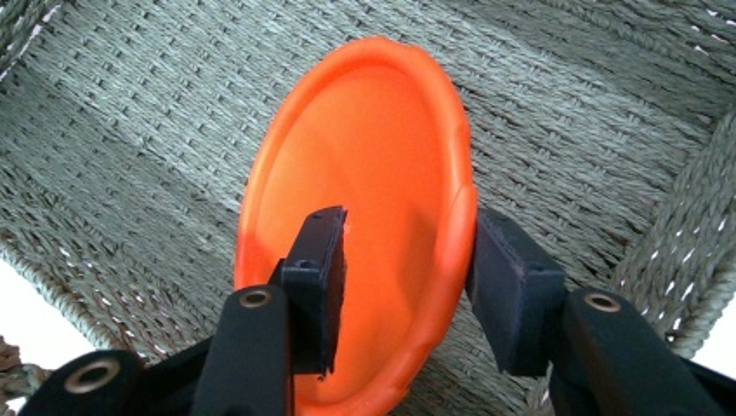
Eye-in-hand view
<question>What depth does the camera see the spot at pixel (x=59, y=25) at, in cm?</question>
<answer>About 26 cm.</answer>
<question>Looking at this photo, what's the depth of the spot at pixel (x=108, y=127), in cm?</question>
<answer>About 24 cm.</answer>
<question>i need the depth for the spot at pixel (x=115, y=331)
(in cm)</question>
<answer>About 15 cm.</answer>
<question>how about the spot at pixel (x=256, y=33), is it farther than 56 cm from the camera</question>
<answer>No.</answer>
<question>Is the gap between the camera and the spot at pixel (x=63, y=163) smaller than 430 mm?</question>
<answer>Yes.</answer>
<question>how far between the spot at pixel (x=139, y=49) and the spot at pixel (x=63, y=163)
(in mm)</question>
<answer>About 88 mm.</answer>
